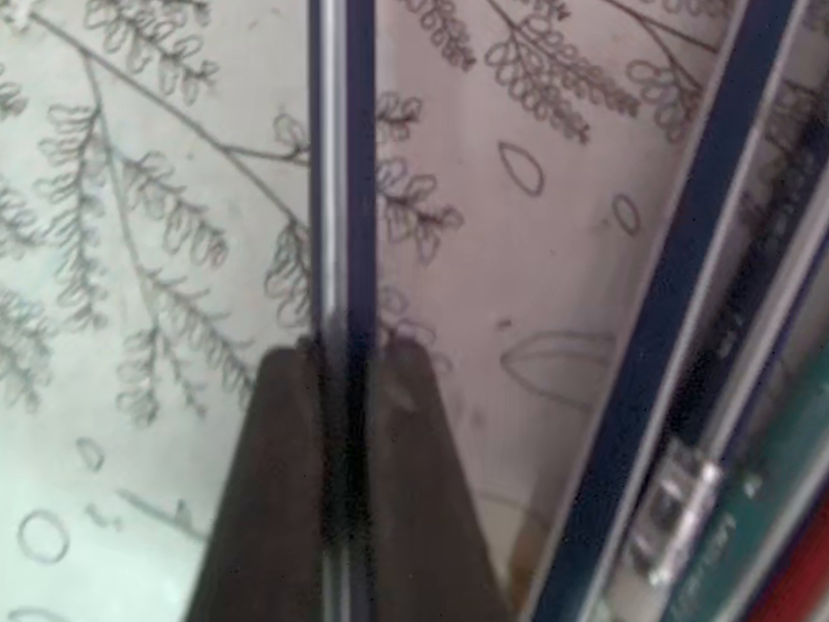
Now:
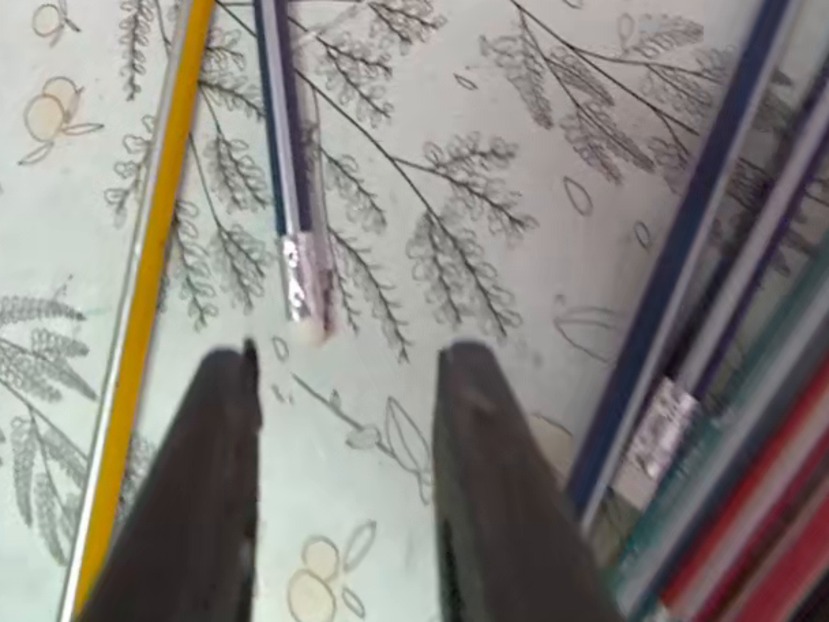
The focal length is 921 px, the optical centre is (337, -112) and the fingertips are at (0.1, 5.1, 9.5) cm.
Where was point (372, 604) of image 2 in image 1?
out of view
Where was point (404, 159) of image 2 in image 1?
[243, 146]
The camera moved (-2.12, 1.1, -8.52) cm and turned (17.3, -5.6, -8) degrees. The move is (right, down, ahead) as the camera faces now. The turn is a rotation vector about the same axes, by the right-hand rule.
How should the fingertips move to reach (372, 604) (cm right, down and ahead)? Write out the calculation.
Match in image 1: out of view, so can't triangulate
Depth by eye ≈ 16.4 cm
Right of the camera ≈ 0.6 cm
Down from the camera ≈ 11.9 cm
From the fingertips = (right, down, depth) - fingertips = (0.6, 11.9, 16.4) - (0.1, 5.1, 9.5) = (0.5, 6.8, 6.9) cm
Between the fingers? no
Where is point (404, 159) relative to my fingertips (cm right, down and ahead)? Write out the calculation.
Match in image 1: (243, 146)
Lens distortion: small
With the camera's turn undone = (243, 146) rotated by (-17.3, 5.6, 8) degrees = (266, 468)
Shift in y = 468 - 159 = 309 px
Pixels from centre = 468 - (-112) = 580 px
Depth = (focal length × move down - pixels from centre × move ahead) / shift = (921 × 1.1 - 580 × (-8.52)) / 309 = (1013.1 - (-4941.6)) / 309 = 5954.7 / 309 = 19.3 cm
Right of the camera ≈ 1.4 cm
Down from the camera ≈ 5.3 cm
From the fingertips = (right, down, depth) - fingertips = (1.4, 5.3, 19.3) - (0.1, 5.1, 9.5) = (1.3, 0.2, 9.8) cm
Between the fingers? no
